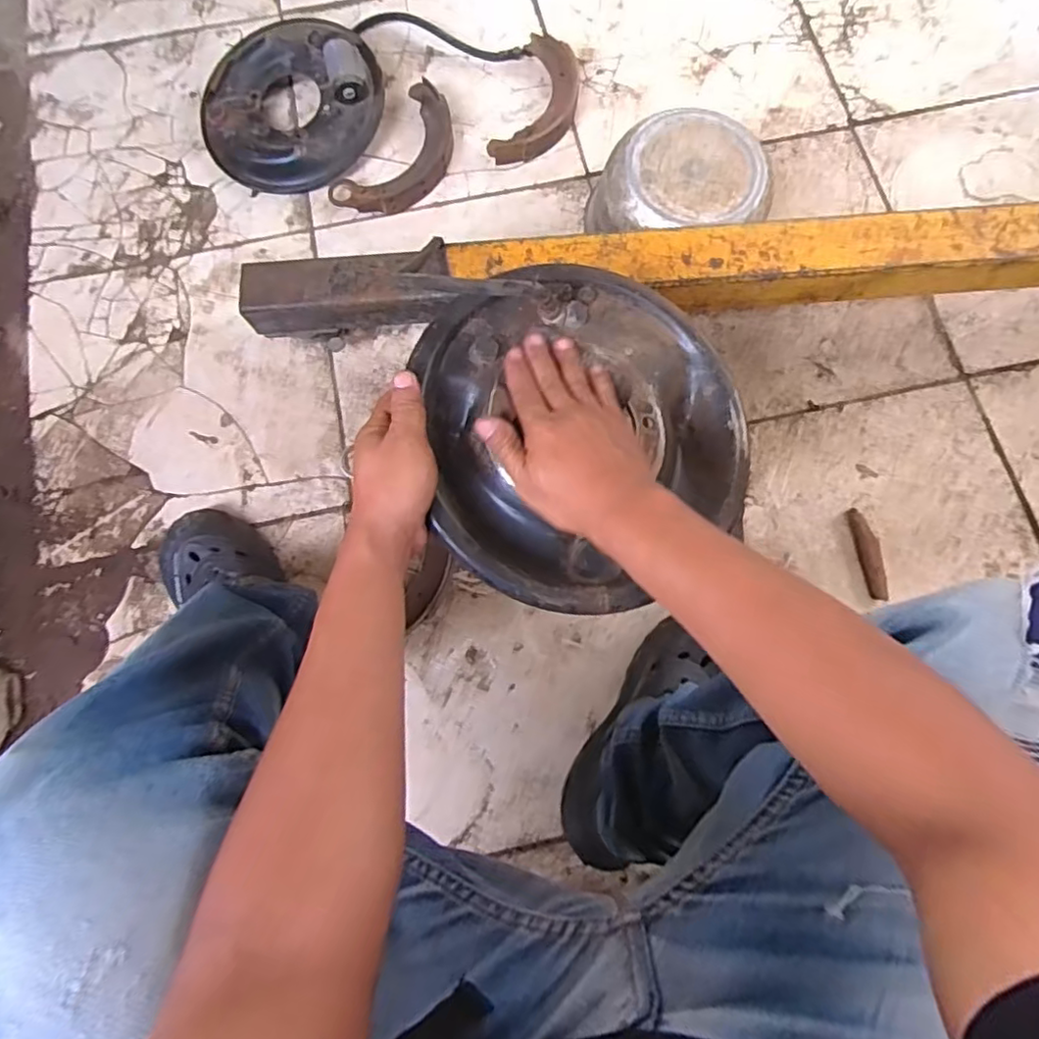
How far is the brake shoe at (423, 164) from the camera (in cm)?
89.8
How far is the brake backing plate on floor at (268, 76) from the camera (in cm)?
89.9
